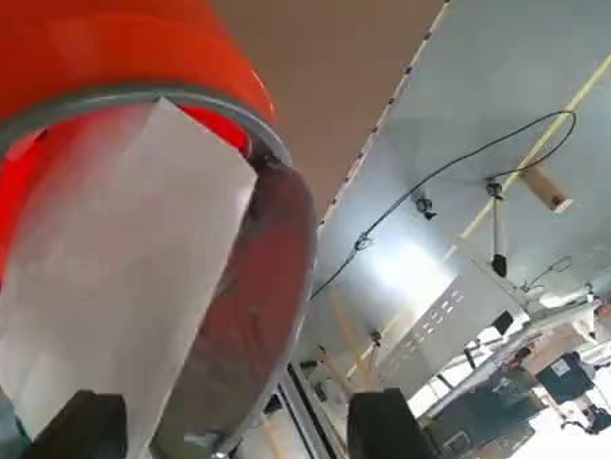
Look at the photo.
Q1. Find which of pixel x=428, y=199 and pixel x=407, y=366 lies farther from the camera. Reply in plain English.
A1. Pixel x=407, y=366 is further away.

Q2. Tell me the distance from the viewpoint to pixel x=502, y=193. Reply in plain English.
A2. Roughly 266 centimetres.

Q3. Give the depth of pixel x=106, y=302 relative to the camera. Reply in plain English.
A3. 18 centimetres, roughly.

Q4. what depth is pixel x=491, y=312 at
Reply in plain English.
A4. I'd say 235 centimetres.

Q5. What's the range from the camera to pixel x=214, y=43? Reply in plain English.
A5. About 22 centimetres from the camera.

